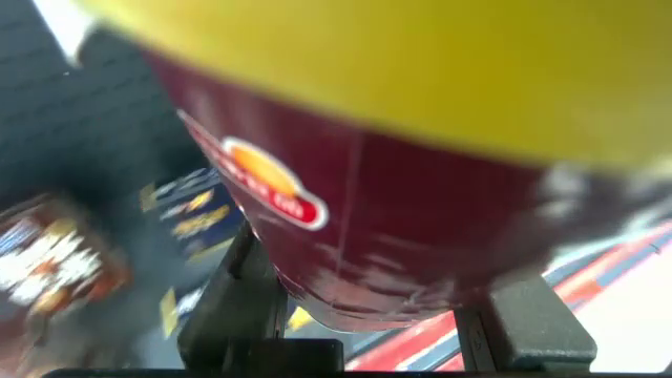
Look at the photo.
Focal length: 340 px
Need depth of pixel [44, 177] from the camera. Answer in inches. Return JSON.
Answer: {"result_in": 14.8}
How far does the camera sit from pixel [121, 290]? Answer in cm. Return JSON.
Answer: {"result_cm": 40.4}
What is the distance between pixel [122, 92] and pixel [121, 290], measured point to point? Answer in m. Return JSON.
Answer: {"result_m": 0.223}
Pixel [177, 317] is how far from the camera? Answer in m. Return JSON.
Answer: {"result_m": 0.382}
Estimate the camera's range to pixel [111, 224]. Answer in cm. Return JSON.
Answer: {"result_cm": 44.6}
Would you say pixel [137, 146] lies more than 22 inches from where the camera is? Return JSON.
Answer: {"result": false}
